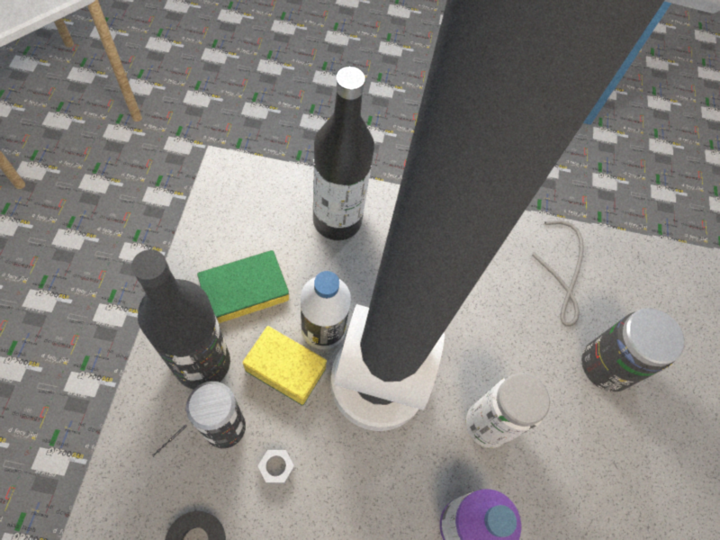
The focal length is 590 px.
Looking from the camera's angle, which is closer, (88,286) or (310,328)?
(310,328)

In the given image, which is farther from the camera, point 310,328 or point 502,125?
point 310,328

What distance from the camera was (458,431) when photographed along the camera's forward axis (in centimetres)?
78.9

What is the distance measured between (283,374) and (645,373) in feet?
1.485

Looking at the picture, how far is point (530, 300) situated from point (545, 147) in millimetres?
655

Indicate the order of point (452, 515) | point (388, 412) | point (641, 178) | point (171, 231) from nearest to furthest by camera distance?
point (452, 515), point (388, 412), point (171, 231), point (641, 178)

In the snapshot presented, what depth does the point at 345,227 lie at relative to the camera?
86.3 centimetres

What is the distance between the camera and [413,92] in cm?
193.4

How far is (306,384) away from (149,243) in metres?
1.027

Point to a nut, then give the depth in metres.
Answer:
[268,458], 0.735 metres

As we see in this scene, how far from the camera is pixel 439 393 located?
0.809 meters

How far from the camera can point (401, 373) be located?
0.622 m

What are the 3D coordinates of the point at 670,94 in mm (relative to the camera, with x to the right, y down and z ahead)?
(1058, -599, 2024)

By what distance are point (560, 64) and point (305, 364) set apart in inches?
24.03

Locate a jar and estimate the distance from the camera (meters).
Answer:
(633, 350), 0.720 meters

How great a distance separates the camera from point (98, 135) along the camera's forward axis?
1.763 m

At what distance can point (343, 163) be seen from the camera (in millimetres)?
725

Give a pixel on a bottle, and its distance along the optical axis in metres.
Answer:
(179,322), 0.600 metres

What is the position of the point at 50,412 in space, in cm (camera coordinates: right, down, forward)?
(-73.5, 33.9, 141.5)

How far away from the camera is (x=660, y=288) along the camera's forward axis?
90.7 centimetres
